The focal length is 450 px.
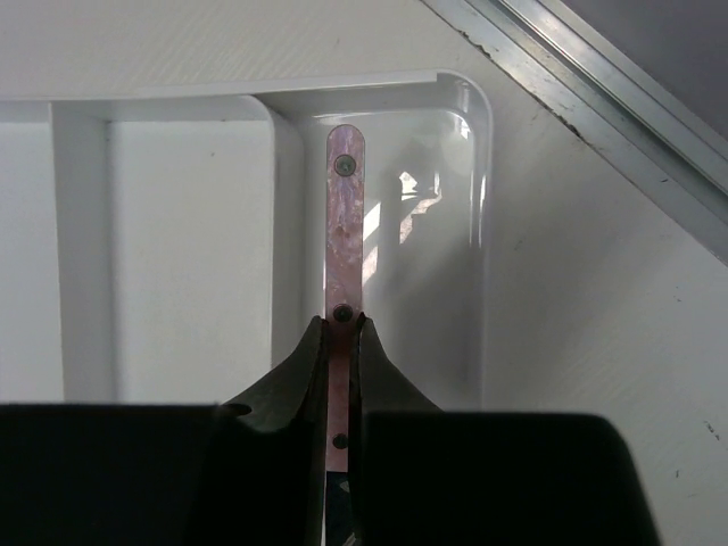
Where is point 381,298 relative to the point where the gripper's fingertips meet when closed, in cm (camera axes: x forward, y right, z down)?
(5.5, 1.4, -0.8)

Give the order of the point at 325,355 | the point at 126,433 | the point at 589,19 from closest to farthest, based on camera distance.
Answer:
the point at 126,433 → the point at 325,355 → the point at 589,19

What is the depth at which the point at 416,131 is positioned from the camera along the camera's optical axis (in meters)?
0.194

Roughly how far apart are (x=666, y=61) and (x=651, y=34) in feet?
0.042

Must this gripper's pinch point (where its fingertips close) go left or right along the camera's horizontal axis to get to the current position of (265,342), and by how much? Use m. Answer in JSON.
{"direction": "left", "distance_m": 0.041}

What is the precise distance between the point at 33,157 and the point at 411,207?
0.641 feet

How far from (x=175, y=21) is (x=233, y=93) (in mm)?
79

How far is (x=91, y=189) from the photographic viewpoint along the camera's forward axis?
211 millimetres

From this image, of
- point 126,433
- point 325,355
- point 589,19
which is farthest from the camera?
point 589,19

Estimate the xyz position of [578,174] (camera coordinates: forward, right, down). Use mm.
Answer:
(189, 92, -45)

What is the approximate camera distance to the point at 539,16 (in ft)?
0.622

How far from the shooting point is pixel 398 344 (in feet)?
0.674

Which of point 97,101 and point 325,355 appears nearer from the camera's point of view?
point 325,355

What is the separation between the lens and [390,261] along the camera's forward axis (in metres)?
0.202

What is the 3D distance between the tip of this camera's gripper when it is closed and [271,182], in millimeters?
67

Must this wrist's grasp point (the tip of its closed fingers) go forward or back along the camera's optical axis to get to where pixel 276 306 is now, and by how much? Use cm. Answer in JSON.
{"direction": "forward", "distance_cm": 4.0}

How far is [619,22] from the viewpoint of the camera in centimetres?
18.6

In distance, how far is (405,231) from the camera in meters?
0.200

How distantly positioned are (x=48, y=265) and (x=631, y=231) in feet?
0.931

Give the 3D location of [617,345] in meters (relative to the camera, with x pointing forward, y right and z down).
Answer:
(0.194, 0.111, 0.029)

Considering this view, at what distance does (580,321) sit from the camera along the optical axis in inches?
7.70

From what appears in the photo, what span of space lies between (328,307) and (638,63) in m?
0.169

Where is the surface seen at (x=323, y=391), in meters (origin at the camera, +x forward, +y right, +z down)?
(0.114, -0.010, 0.029)

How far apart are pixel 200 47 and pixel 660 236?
224 millimetres

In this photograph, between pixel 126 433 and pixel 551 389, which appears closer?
pixel 126 433

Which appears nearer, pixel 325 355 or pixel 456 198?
pixel 325 355

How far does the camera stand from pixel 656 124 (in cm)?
18.9
